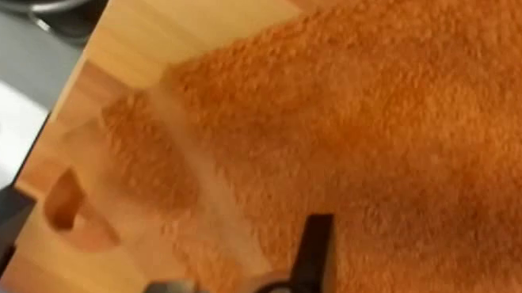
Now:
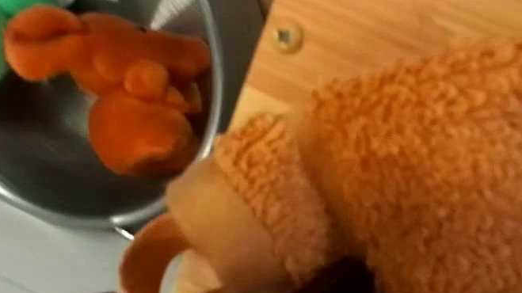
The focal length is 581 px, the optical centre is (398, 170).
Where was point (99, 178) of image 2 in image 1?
out of view
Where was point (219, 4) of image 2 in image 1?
out of view
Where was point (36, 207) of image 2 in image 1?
out of view
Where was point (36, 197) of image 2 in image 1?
out of view
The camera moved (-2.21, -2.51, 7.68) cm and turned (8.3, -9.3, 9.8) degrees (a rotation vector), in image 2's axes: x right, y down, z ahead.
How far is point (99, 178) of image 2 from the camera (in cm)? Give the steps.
In image 1: out of view, so can't triangulate
Estimated depth ≈ 22.6 cm
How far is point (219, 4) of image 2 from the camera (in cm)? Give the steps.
In image 1: out of view, so can't triangulate
Estimated depth ≈ 18.4 cm
